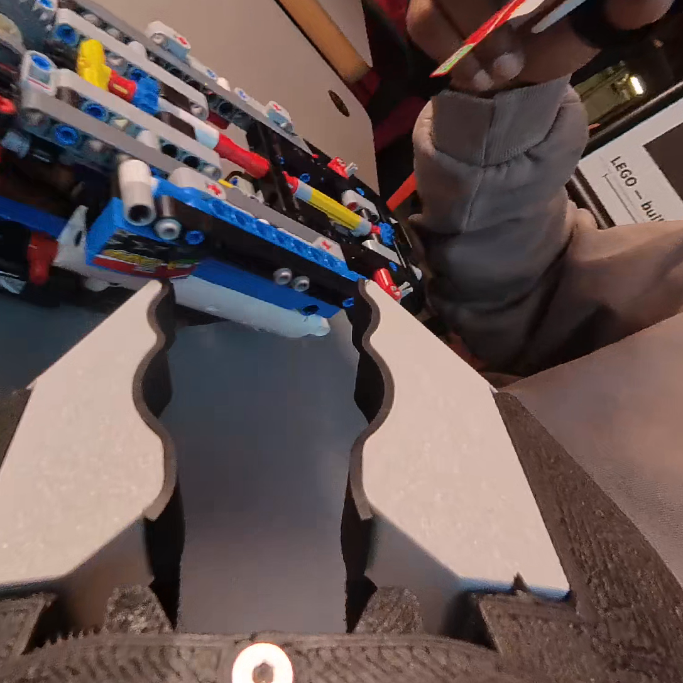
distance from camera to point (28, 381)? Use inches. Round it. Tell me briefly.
The z-distance from the camera to point (28, 381) is 6 in.
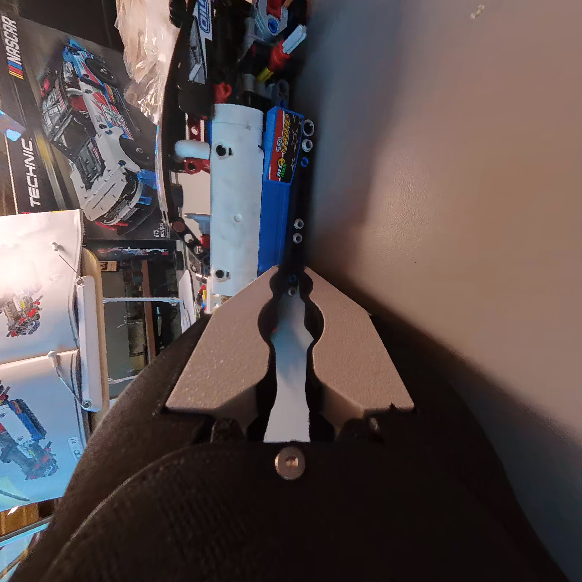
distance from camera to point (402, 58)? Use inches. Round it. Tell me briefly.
The z-distance from the camera to point (402, 58) is 4 in.
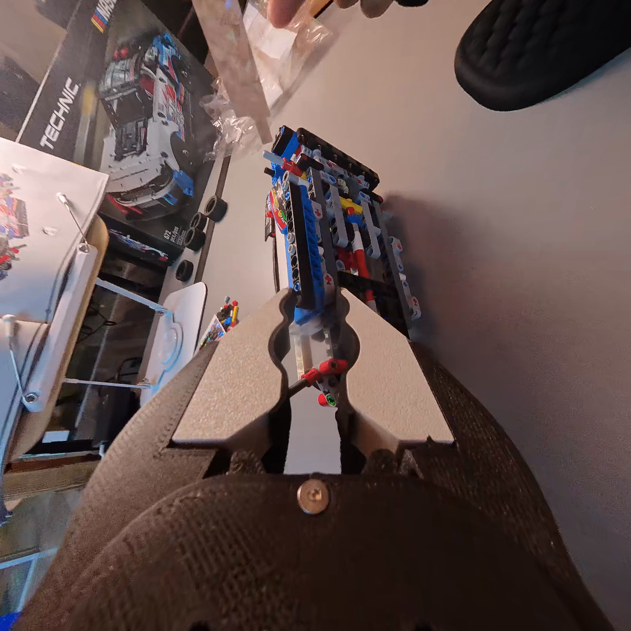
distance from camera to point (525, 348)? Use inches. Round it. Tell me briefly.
The z-distance from the camera to point (525, 348) is 7 in.
